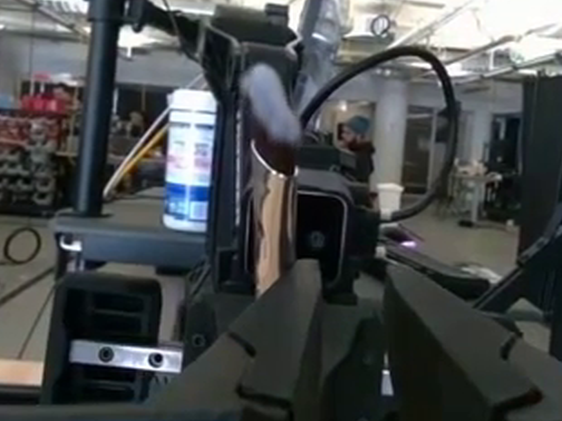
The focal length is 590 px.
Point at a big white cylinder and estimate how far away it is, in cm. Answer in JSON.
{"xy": [191, 104], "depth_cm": 87.1}
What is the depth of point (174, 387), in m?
0.062
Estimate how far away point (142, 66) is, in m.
4.763
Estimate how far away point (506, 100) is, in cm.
487.4
